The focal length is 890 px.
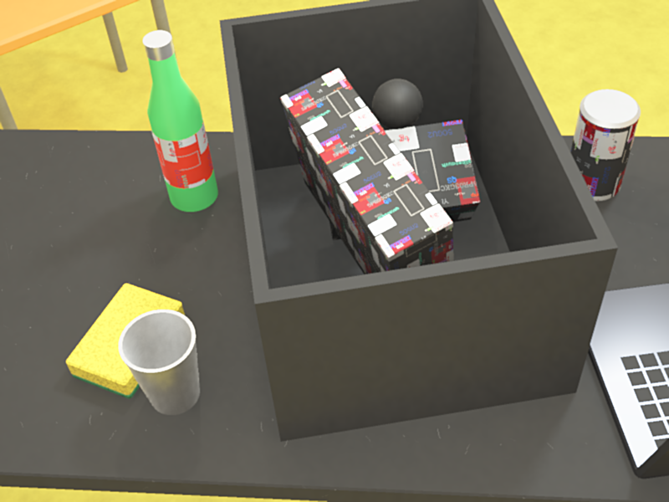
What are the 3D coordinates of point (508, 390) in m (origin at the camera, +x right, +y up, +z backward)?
(0.170, -0.136, -0.868)

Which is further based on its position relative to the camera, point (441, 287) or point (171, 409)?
point (171, 409)

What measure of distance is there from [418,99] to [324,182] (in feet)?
0.610

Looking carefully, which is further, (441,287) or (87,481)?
(87,481)

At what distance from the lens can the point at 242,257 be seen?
3.393ft

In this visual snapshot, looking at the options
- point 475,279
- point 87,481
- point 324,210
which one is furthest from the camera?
point 324,210

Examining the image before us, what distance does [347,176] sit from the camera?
2.653 ft

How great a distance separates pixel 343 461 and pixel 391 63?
0.462 m

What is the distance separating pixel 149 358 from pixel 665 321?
0.536m

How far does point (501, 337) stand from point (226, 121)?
1.550 m

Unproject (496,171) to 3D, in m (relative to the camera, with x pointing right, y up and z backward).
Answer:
(0.186, 0.092, -1.021)

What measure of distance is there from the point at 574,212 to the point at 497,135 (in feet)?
0.758

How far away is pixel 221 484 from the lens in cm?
84.7

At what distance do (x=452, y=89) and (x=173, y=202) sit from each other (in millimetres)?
368

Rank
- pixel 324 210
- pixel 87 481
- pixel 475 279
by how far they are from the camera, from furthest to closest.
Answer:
pixel 324 210
pixel 87 481
pixel 475 279

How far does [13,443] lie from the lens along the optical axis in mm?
886

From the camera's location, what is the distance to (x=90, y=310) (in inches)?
39.08

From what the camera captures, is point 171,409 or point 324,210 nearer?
point 171,409

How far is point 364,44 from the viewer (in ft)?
3.312

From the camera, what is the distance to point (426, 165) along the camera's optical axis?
39.51 inches

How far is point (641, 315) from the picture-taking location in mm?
936

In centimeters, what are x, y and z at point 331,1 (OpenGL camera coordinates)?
(-0.8, 72.1, -256.5)

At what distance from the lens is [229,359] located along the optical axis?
94.0cm
